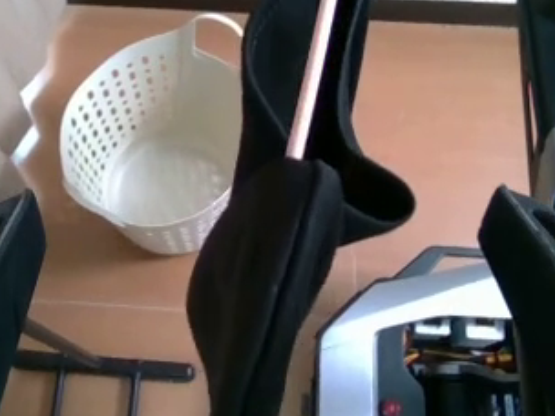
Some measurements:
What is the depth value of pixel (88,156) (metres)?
~1.21 meters.
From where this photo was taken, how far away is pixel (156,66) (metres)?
~1.25 meters.
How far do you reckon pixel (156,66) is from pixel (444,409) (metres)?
~0.88 meters.
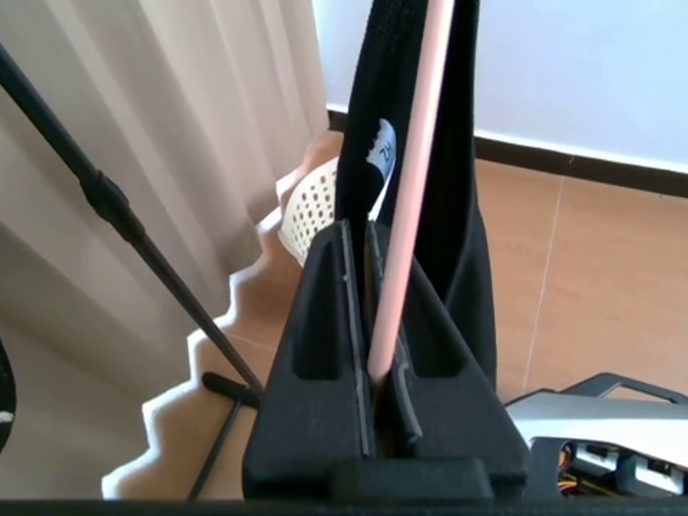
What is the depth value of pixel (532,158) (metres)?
~1.43 meters.
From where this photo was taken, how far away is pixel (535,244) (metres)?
~1.32 meters.
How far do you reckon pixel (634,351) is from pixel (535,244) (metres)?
~0.37 meters.
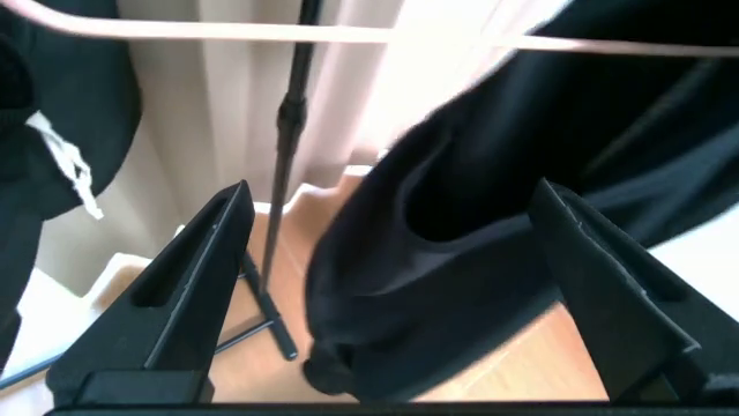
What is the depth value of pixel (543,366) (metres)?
~1.24 meters.
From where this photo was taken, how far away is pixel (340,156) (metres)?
~1.05 meters.
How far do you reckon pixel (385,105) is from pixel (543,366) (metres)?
~1.00 meters.
